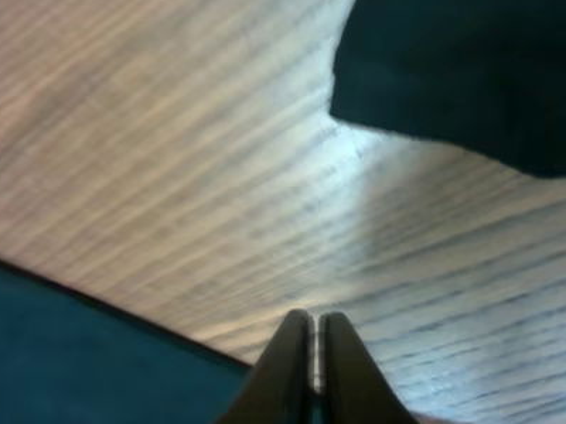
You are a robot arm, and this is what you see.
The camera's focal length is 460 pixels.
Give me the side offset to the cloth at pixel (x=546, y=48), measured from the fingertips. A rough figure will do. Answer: Right: 0.07 m
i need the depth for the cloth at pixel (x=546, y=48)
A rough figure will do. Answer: Roughly 0.13 m
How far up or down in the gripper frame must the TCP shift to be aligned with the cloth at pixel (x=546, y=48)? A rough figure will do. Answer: Up: 0.05 m
